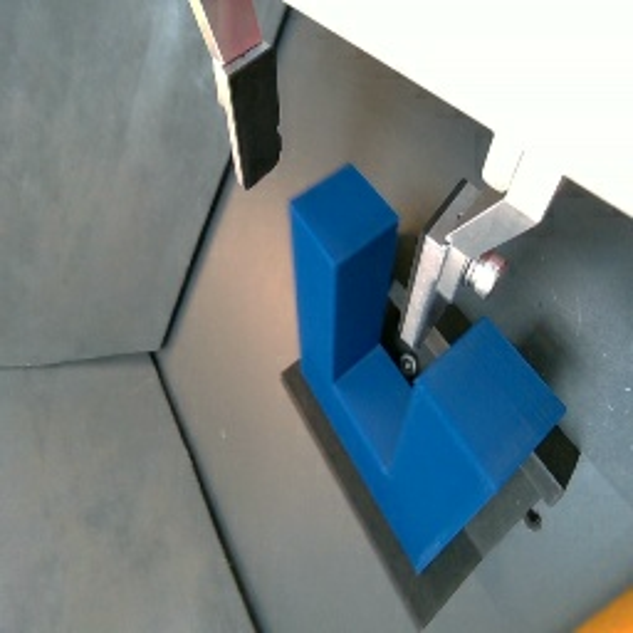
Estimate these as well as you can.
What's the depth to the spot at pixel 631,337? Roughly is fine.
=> 6 inches
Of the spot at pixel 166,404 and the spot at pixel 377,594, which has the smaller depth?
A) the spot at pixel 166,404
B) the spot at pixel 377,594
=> B
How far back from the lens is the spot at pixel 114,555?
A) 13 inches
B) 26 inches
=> A
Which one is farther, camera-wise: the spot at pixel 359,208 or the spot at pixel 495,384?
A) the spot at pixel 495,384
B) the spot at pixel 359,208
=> B
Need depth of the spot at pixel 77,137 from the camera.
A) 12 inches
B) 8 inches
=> A
